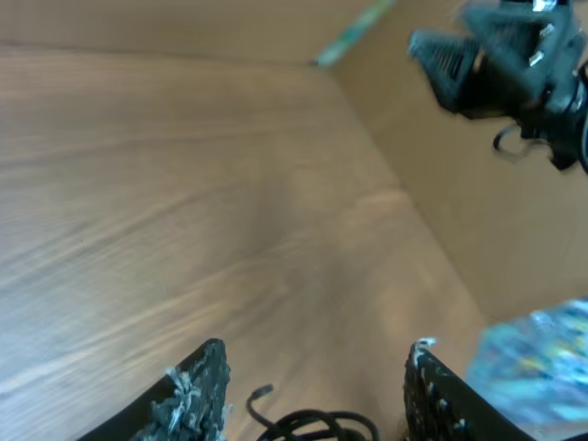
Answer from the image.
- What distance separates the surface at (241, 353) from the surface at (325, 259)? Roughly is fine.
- 0.25 metres
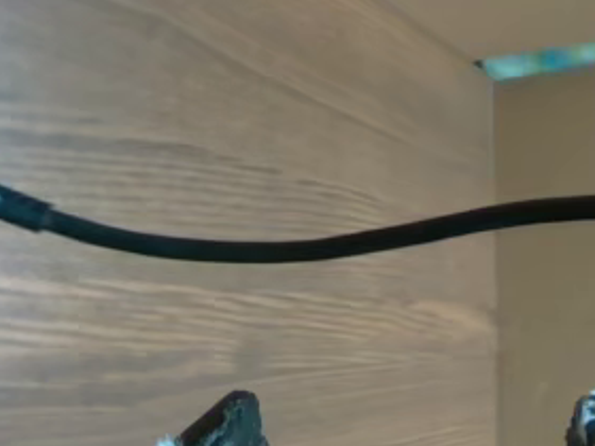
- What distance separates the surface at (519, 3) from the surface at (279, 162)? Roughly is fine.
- 0.40 metres
